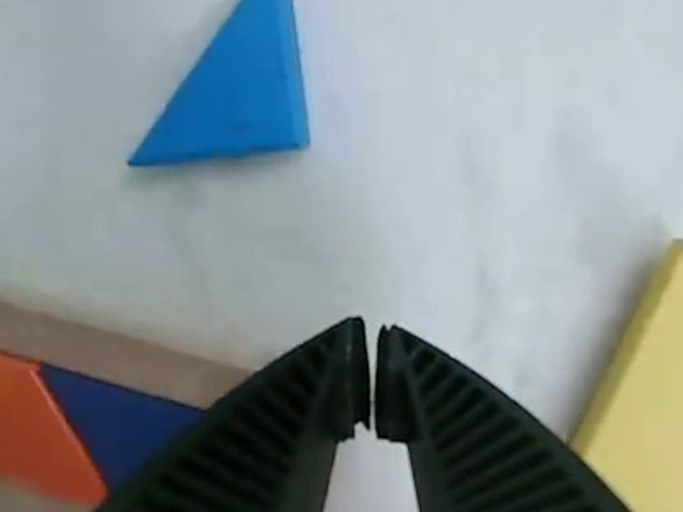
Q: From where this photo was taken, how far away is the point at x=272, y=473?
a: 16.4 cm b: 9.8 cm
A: b
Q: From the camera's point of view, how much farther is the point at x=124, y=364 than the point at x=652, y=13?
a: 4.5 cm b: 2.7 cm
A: b
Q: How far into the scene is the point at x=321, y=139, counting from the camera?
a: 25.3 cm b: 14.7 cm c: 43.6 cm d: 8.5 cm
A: b
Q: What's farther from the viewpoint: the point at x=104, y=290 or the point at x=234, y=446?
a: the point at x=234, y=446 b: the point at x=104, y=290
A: b
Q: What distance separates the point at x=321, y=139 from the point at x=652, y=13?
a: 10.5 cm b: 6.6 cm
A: b
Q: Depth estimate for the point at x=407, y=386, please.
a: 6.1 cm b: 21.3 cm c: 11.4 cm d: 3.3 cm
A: c
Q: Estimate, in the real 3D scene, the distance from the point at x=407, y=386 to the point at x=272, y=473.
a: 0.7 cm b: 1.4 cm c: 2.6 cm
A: c
